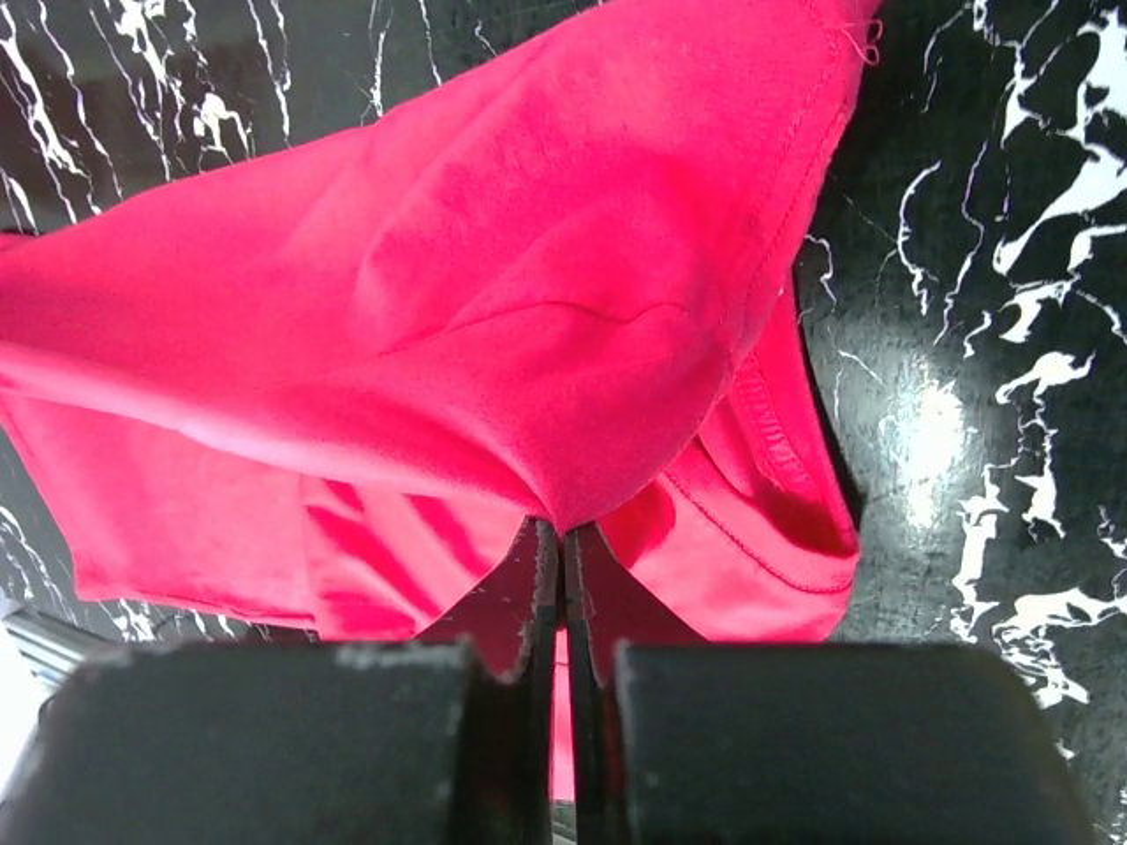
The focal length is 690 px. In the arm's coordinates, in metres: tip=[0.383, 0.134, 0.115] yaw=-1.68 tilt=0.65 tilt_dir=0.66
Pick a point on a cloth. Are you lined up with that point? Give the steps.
Cloth: at (335, 289)
Where the gripper would land if it went straight down: (709, 376)
Gap right in the image ≈ -0.128 m
Gap up in the image ≈ 0.025 m
Image right, in the arm's axes = (cos(yaw), sin(yaw)) = (cos(-1.68), sin(-1.68)) = (-0.109, -0.994)
Image up, in the arm's axes = (-sin(yaw), cos(yaw)) = (0.994, -0.109)
Move = gap right * image right + gap up * image up = -0.128 * (-0.109, -0.994) + 0.025 * (0.994, -0.109) = (0.039, 0.125) m
Target = tip + move = (0.383, 0.134) + (0.039, 0.125) = (0.422, 0.259) m
Length of the move = sqrt(0.039^2 + 0.125^2) = 0.131 m
Lined up (within 0.02 m)? 0.131 >= 0.02, so no
